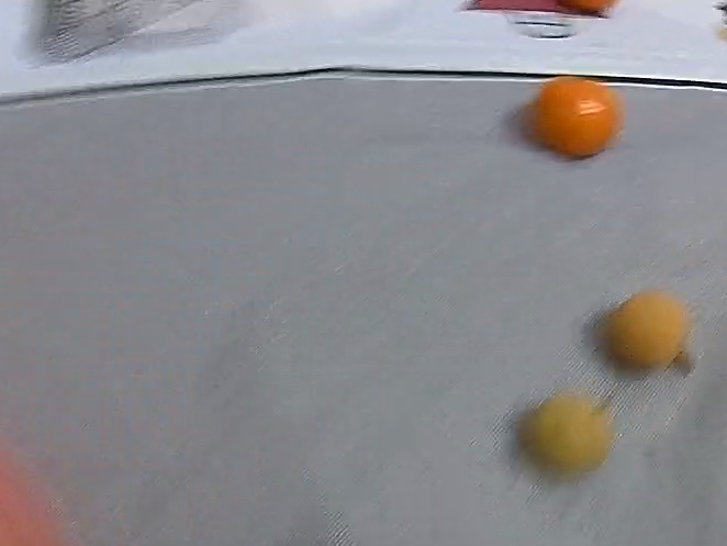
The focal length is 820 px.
If the fruit seen at column 574, row 120 swapped spots with whatever lies at the centre of the frame, would the centre item head left or right? Answer: Right
To centre the fruit seen at column 574, row 120 in the next shot, should the wrist yaw left or right? Answer: Right
